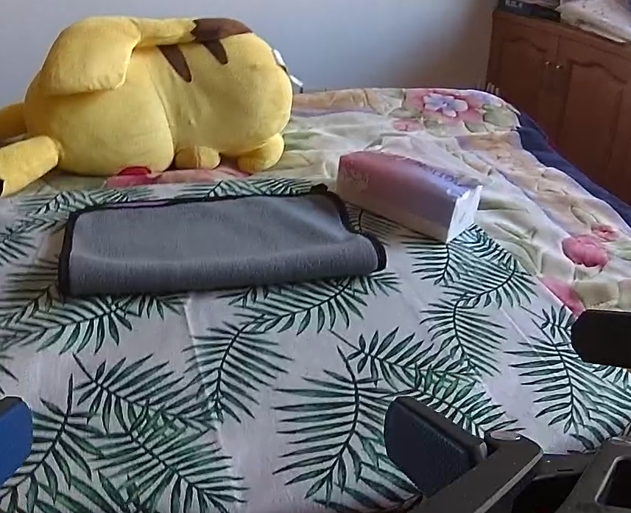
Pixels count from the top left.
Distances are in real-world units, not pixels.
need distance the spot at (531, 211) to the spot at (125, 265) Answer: 22.5 inches
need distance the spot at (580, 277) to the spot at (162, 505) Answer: 21.4 inches
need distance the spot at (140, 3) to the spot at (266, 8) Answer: 16.0 inches
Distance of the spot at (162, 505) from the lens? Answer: 10.3 inches
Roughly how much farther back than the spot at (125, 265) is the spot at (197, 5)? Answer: 44.7 inches
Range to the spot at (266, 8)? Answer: 64.9 inches
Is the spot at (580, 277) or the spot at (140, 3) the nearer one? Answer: The spot at (580, 277)
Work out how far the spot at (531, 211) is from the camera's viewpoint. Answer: 29.5 inches
